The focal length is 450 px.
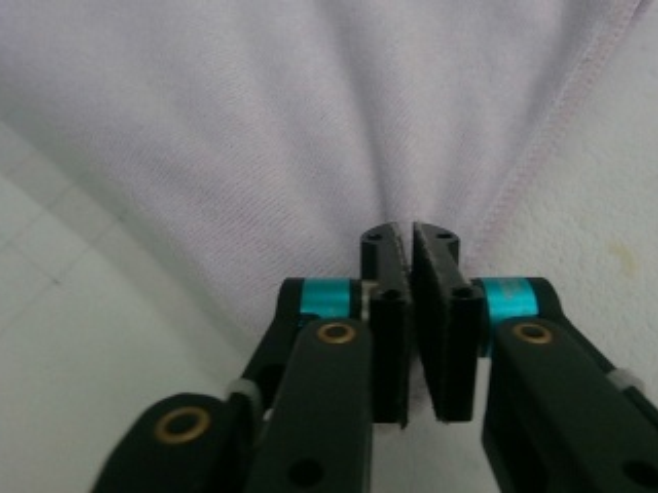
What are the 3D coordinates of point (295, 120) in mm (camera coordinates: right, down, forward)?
(-10, -38, 135)

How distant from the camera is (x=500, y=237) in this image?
0.407 ft

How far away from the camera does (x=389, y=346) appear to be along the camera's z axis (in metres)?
0.079

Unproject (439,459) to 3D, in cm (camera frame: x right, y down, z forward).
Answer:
(2.6, 5.0, 10.3)

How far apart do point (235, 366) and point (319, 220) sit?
42 mm

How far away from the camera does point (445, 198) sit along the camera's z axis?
0.391ft

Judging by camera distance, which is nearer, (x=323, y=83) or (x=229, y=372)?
(x=229, y=372)

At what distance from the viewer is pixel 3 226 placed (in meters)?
0.136

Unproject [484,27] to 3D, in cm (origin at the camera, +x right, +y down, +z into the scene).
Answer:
(5.5, -7.8, 15.4)

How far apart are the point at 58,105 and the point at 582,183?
0.167m

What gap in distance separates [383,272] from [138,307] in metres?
0.072

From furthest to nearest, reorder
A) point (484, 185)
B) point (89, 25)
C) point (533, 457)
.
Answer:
1. point (89, 25)
2. point (484, 185)
3. point (533, 457)

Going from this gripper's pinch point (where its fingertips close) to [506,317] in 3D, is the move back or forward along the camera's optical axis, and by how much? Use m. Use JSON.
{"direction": "back", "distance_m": 0.034}

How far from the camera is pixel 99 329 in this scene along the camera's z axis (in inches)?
4.77

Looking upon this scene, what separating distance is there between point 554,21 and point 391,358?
0.458 ft

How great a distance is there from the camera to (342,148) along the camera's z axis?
127 mm

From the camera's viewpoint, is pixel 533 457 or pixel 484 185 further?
pixel 484 185

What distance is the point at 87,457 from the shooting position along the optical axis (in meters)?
0.109

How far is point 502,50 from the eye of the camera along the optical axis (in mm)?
150

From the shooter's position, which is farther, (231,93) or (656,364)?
(231,93)

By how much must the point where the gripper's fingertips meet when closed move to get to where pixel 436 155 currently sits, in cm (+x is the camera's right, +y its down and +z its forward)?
(1.5, -3.3, 1.5)

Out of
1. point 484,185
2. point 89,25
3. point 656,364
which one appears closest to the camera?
point 656,364

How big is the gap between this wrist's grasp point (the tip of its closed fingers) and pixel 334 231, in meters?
0.018

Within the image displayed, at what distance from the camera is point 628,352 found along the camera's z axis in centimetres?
10.9

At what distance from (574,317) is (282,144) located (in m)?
0.093

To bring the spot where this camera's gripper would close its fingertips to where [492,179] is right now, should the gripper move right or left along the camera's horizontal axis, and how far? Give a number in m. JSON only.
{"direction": "right", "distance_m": 0.033}

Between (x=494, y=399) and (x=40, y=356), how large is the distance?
0.112 metres
